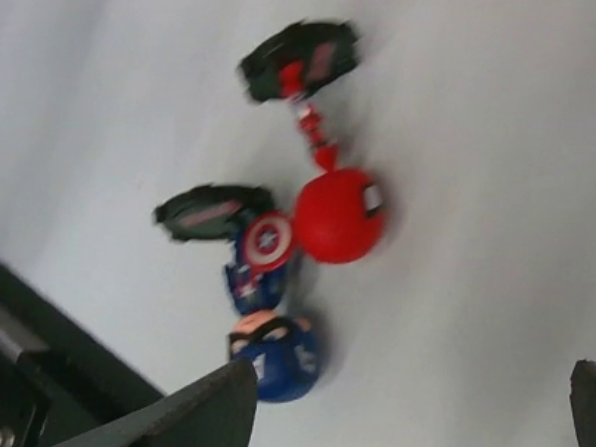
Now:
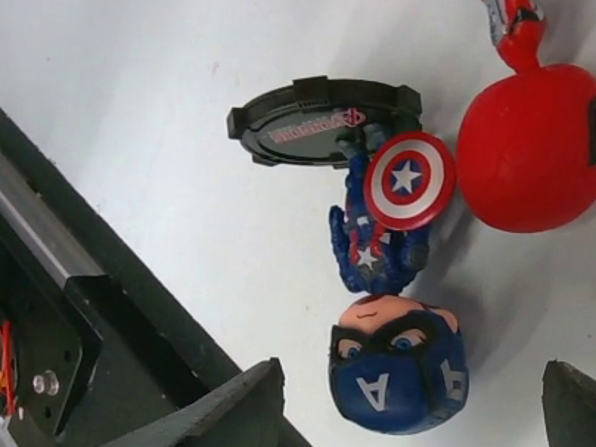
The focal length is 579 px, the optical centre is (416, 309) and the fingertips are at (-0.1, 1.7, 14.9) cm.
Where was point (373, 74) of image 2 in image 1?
[243, 181]
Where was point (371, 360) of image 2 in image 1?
[252, 347]
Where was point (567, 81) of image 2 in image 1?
[354, 176]
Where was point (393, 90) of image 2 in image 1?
[253, 189]
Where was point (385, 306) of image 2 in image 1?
[260, 316]
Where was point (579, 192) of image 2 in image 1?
[363, 235]
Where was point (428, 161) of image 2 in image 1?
[280, 228]
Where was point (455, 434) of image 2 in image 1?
[329, 409]
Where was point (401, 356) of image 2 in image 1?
[272, 343]
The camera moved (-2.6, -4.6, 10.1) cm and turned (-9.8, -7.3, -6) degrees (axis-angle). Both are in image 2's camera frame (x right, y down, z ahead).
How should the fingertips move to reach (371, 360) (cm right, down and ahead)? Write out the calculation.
In image 1: (252, 347)
Lens distortion: small
With the camera's turn undone = (252, 347) rotated by (9.8, 7.3, 6) degrees = (331, 235)
Shift in y = 235 - 360 = -125 px
Pixels from centre = 235 - 309 = -74 px
Depth = (focal length * move down - pixels from centre * move ahead) / shift = (579 * (-4.6) - (-74) * 10.1) / (-125) = (-2663.4 - (-747.4)) / (-125) = -1916 / (-125) = 15.3 cm
Right of the camera = (x - centre x) * depth / focal length = (371 - 416) * 15.3 / 579 = -1.2 cm
Down from the camera = (y - centre y) * depth / focal length = (360 - 309) * 15.3 / 579 = 1.3 cm
Offset = (right, down, depth) - fingertips = (-1.2, 1.3, 15.3) - (-0.1, 1.7, 14.9) = (-1.1, -0.4, 0.4) cm
If I closed now, would that point be between the fingertips? yes
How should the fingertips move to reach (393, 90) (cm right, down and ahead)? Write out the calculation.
In image 1: (253, 189)
Lens distortion: small
With the camera's turn undone = (253, 189) rotated by (9.8, 7.3, 6) degrees = (343, 72)
Shift in x = 343 - 393 = -50 px
Pixels from centre = 343 - 416 = -73 px
Depth = (focal length * move right - pixels from centre * move ahead) / shift = (579 * (-2.6) - (-73) * 10.1) / (-50) = (-1505.4 - (-737.3)) / (-50) = -768.1 / (-50) = 15.4 cm
Right of the camera = (x - centre x) * depth / focal length = (393 - 416) * 15.4 / 579 = -0.6 cm
Down from the camera = (y - centre y) * depth / focal length = (90 - 309) * 15.4 / 579 = -5.8 cm
Offset = (right, down, depth) - fingertips = (-0.6, -5.8, 15.4) - (-0.1, 1.7, 14.9) = (-0.5, -7.5, 0.5) cm
If I closed now, would that point be between the fingertips? no
